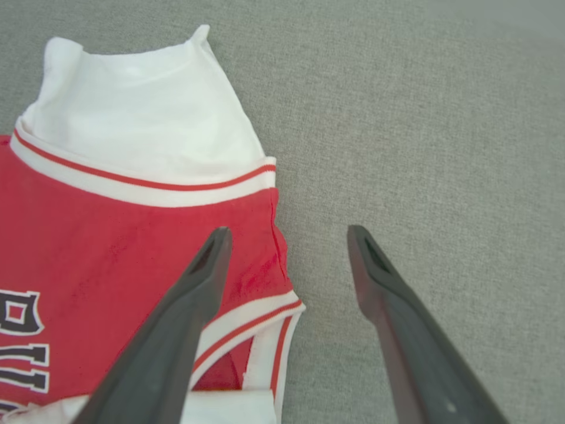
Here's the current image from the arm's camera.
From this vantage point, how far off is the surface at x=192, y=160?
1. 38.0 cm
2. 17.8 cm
2
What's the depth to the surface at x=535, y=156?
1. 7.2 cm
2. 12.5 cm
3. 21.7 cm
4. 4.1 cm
3
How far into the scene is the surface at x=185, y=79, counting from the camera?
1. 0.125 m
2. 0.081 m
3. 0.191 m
3
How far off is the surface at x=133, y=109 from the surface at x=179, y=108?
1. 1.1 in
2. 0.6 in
1
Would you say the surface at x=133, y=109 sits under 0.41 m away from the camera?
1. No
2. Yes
2
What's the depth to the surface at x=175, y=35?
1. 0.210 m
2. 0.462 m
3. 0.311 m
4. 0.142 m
1
